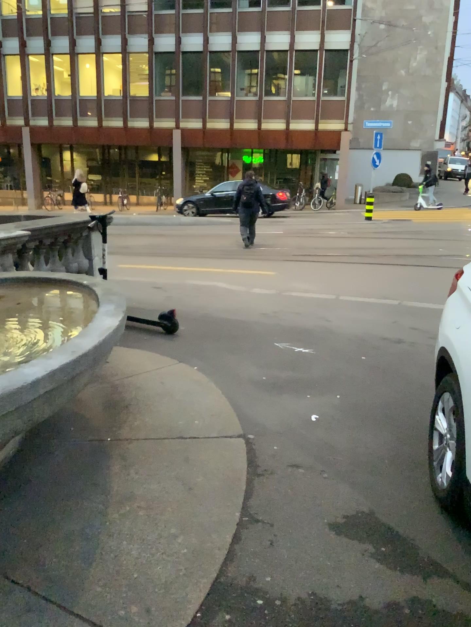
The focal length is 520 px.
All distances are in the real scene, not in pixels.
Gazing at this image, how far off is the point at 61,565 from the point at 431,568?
4.95 ft

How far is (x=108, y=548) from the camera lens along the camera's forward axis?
220 centimetres

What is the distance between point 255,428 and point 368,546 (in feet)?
3.78

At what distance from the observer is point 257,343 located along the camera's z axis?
489cm

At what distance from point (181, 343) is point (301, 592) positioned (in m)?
3.05

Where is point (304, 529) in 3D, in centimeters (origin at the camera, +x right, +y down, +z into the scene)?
(32, 101, 237)

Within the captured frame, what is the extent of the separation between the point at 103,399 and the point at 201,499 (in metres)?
1.32

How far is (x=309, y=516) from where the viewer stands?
2.46 m

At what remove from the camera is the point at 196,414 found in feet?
11.4

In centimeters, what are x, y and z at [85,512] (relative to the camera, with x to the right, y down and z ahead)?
(-69, 96, 243)

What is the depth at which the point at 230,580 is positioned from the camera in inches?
80.9

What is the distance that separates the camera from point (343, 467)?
9.44 feet

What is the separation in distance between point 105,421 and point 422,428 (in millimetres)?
1994

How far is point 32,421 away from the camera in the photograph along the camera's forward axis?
220cm

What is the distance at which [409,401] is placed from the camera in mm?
3668

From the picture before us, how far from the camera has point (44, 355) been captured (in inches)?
87.6

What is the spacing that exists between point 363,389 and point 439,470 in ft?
4.18

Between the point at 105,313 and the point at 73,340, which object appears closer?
the point at 73,340

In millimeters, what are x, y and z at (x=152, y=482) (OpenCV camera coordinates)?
(-423, 904, 2682)
